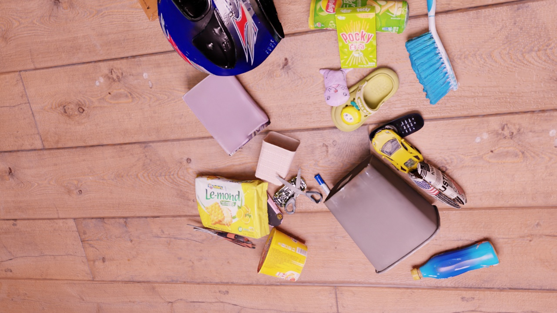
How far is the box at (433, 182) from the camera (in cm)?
99.2
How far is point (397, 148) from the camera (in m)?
0.97
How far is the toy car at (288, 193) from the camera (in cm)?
111.5
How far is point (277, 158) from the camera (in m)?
1.02
